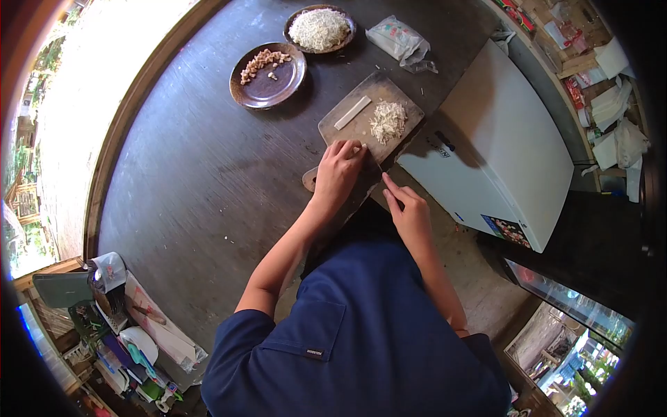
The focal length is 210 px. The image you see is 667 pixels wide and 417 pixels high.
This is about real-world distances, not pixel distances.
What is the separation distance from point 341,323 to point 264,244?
0.306 metres

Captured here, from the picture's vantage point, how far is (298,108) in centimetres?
46.3

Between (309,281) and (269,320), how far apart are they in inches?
4.57

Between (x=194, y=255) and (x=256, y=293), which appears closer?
(x=256, y=293)

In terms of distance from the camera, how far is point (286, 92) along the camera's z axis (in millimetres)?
442

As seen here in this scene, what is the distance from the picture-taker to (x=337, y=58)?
1.478ft

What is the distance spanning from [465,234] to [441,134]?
46.04 inches

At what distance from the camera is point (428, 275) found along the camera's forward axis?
1.180 ft

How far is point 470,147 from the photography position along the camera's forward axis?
1.894ft

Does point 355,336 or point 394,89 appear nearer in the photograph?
point 355,336

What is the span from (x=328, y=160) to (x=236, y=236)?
297mm

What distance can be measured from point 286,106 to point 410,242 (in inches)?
15.83

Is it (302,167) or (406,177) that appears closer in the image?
(302,167)

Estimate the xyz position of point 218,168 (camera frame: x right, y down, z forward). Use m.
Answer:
(-0.282, -0.082, 0.476)

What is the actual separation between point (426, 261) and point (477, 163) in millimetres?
487

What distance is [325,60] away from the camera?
450 millimetres

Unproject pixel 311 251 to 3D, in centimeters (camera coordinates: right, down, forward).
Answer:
(-4.6, 11.8, 49.1)

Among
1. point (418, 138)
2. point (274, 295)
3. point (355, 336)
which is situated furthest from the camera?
point (418, 138)

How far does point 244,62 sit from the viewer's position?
0.431m

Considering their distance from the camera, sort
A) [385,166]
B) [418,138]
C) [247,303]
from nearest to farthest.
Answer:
[247,303], [385,166], [418,138]

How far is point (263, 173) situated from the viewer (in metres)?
0.476

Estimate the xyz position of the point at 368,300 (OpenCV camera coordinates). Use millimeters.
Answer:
(56, 148, 289)

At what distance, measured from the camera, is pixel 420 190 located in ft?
4.769
